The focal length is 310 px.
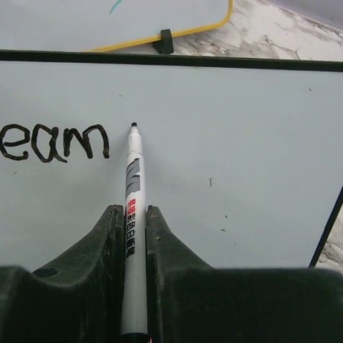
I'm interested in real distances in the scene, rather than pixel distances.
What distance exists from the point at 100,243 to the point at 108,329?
0.024 m

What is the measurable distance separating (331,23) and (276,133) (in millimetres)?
443

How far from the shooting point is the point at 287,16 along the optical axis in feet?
1.711

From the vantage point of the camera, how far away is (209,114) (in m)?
0.195

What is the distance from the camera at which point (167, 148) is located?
0.202 metres

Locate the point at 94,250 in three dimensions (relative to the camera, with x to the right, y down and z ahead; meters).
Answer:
(-0.023, 0.023, 0.088)

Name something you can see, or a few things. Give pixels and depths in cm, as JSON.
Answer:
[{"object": "white marker", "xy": [132, 193], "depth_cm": 14.6}]

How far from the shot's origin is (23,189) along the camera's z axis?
0.203 m

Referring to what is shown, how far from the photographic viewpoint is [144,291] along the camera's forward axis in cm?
9.9

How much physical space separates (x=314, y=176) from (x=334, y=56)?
35.9 cm

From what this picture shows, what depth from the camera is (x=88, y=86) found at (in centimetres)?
17.6

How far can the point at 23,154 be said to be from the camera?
0.625 ft

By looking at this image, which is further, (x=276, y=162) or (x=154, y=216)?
(x=276, y=162)

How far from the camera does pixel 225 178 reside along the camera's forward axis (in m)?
0.220

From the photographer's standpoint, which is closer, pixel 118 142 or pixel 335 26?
pixel 118 142

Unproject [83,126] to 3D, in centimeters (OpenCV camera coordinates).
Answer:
(-5.4, -2.7, 18.6)

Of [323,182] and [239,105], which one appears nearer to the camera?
[239,105]

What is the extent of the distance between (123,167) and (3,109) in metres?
0.080
